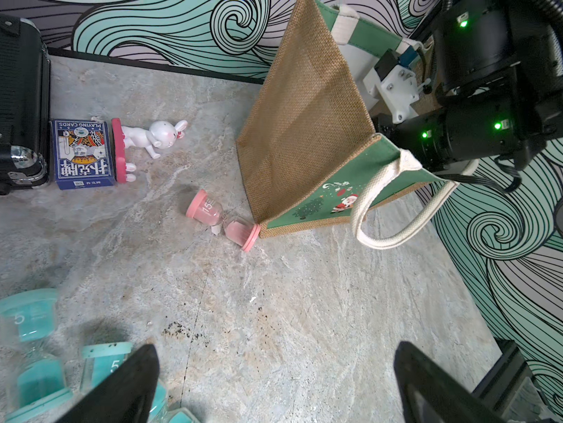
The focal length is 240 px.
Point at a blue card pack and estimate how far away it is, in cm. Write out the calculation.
Position in the image: (82, 146)
Opposite edges: (80, 120), (85, 187)
Apparent span = sqrt((85 - 80)^2 + (187 - 120)^2) = 67 px
Physical span: about 9.1 cm
Distance from the camera = focal length * physical span / apparent span = 240 * 9.1 / 67 = 32.6 cm
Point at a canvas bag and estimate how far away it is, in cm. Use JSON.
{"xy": [316, 160], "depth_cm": 26.5}
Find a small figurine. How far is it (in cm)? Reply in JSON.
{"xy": [159, 137], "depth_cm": 34.5}
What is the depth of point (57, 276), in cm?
26.3
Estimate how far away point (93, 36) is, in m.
0.39
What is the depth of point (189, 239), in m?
0.34
